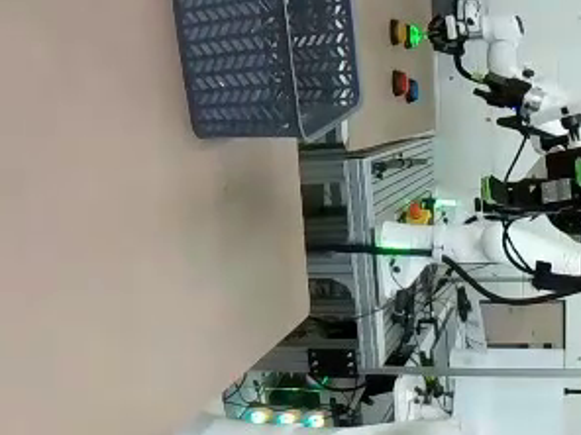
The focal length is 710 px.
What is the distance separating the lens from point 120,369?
2.091 ft

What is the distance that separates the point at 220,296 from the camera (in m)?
0.825

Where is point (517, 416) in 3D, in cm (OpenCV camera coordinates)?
(67.7, 59.7, 200.6)

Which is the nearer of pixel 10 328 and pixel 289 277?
pixel 10 328

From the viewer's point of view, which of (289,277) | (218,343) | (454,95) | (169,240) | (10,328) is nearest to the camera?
(10,328)

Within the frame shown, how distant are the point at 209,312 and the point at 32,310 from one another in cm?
28.8

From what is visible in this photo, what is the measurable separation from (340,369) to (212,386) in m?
1.347

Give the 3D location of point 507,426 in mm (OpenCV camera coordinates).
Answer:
(648, 628, 2010)

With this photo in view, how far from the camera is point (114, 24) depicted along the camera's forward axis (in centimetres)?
64.5

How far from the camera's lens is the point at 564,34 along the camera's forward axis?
3372 mm

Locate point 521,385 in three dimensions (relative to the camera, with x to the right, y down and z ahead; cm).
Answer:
(69.1, 50.2, 202.1)

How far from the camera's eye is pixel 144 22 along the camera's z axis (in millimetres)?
690

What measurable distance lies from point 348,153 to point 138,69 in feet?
4.405

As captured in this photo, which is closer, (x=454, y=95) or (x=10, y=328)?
(x=10, y=328)

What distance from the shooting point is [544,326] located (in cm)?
266.3

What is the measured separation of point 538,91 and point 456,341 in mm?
1982

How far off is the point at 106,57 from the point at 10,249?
0.688ft

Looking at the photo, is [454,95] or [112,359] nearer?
[112,359]

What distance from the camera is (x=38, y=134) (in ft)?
1.807

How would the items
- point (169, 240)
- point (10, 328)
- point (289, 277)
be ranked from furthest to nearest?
1. point (289, 277)
2. point (169, 240)
3. point (10, 328)

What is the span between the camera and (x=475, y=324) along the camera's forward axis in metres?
2.762

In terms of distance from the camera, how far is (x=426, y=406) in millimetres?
2072

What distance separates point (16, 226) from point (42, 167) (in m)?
0.055
